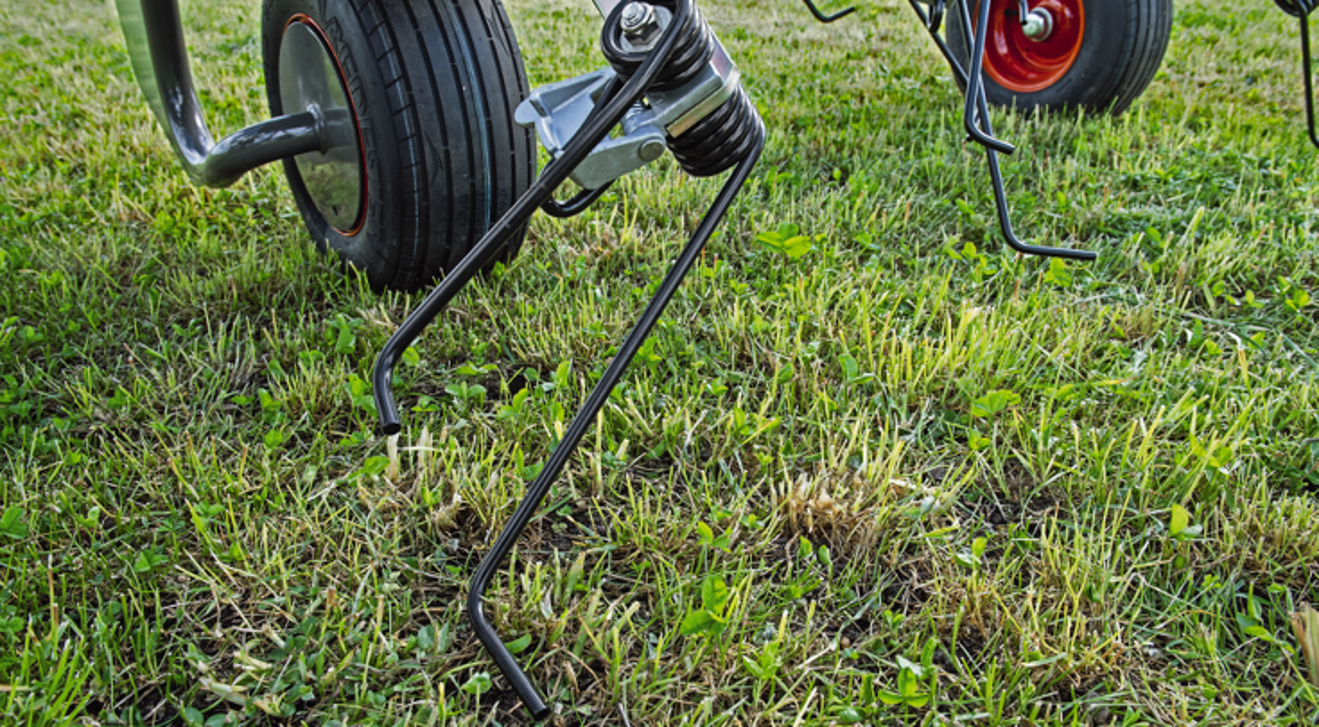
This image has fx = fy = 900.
how long the black coil spring at (720,137) is in cm? Reply in plain English. Answer: Roughly 6.6 cm.
I'm trying to figure out if the black curved tine at (580,433) or the black coil spring at (720,137) is closer to the camera. Which? Reply in plain English. Answer: The black curved tine is closer.
